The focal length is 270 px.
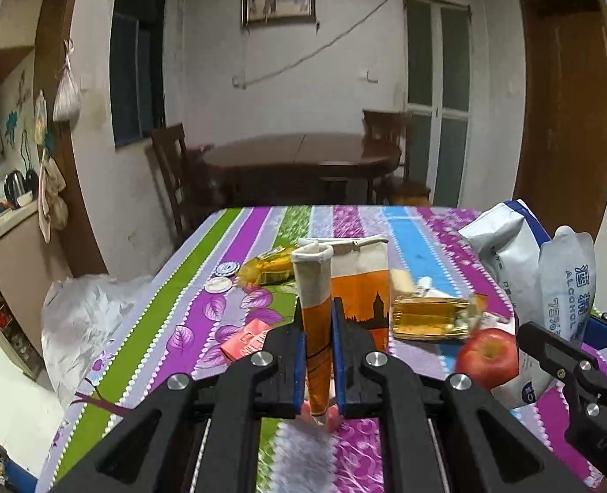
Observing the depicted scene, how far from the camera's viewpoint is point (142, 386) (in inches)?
9.01

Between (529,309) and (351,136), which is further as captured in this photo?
(351,136)

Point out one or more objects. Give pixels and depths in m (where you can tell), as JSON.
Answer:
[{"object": "yellow wrapper", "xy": [270, 271], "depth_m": 0.380}, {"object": "white plastic bag", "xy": [84, 317]}, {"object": "striped tablecloth", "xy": [194, 304], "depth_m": 0.353}, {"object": "flattened orange-and-white paper cup", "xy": [358, 285], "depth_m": 0.118}, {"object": "gold wrapper", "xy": [432, 317], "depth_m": 0.270}, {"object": "wooden table", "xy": [299, 158], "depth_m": 1.149}]

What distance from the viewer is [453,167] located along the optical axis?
2193 millimetres

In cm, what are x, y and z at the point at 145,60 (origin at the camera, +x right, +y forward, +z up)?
(-122.1, 140.8, 137.9)

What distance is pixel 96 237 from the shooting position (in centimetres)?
109.4

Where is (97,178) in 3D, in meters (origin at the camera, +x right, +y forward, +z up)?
(-1.088, 1.082, 0.347)

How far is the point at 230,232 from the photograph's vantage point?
554 mm

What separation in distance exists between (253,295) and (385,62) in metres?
2.201

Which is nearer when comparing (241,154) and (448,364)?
(448,364)

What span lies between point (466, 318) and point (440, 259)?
19.5 cm

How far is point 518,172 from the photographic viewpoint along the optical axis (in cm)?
154.7

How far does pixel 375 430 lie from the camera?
0.190 m

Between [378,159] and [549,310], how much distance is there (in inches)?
43.95

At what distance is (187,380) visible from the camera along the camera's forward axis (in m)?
0.066

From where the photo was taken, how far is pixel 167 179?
5.281 feet

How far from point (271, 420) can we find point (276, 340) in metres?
0.172

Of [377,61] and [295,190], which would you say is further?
[377,61]
